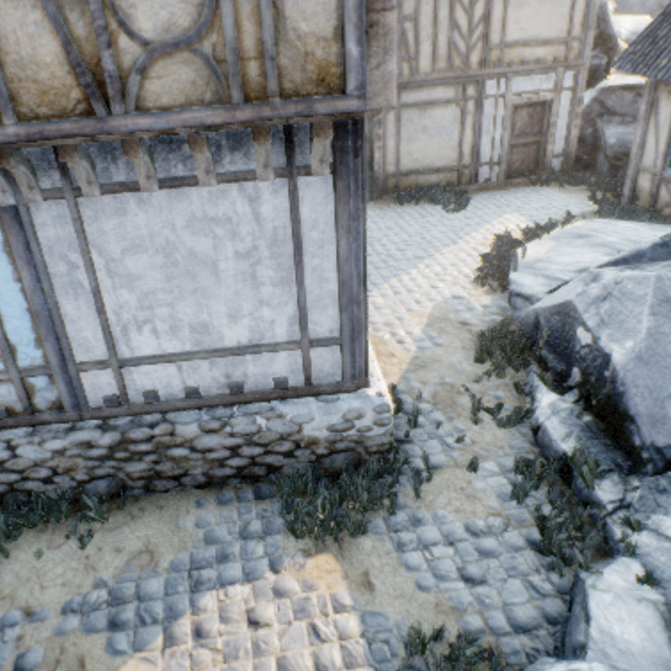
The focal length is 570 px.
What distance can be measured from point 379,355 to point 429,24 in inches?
376

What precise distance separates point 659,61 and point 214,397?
11.7m

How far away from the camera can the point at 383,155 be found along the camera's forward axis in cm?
1522

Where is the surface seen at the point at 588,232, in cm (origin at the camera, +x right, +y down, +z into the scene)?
(502, -209, 1176)

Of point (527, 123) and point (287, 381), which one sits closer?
point (287, 381)

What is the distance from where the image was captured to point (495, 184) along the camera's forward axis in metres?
16.3

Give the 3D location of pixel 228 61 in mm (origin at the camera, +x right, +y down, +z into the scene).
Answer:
(-780, -1977, 4010)

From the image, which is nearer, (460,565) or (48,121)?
(48,121)

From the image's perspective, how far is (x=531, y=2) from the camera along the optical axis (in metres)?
14.3

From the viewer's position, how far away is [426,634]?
4.95 meters

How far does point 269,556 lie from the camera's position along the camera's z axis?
18.6 feet

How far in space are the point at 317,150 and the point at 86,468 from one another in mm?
4205

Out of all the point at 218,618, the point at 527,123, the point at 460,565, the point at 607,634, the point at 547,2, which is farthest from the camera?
the point at 527,123

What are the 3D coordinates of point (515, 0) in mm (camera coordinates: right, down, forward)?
(4365, -8240, 14147)

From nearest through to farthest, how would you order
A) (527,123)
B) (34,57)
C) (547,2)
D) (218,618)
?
(34,57), (218,618), (547,2), (527,123)

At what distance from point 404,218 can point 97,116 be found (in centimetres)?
1101

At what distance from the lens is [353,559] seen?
5.61 meters

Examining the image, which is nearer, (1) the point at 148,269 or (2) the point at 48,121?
(2) the point at 48,121

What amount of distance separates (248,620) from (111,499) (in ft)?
7.55

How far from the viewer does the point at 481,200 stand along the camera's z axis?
1537 cm

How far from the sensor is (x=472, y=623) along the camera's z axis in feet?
16.5

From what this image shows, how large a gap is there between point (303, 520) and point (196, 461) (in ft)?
4.61

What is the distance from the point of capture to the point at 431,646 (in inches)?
190
